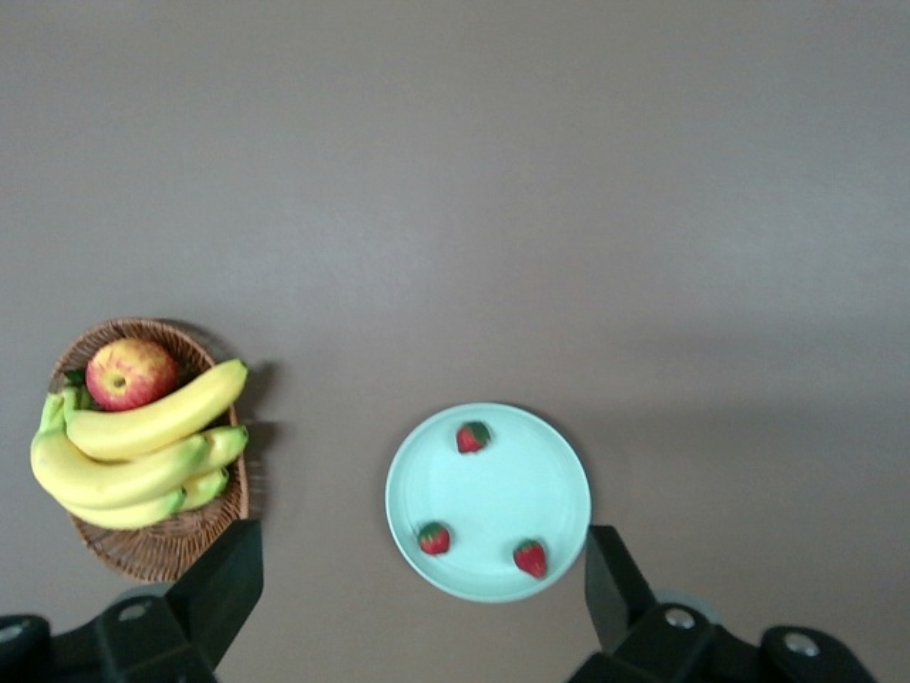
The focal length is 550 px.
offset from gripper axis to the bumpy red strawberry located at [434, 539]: 15 millimeters to the left, 162 millimeters down
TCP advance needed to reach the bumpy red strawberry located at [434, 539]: 370 millimeters
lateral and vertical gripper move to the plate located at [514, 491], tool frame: 64 millimeters to the right, 115 millimeters down
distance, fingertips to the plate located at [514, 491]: 401 millimeters
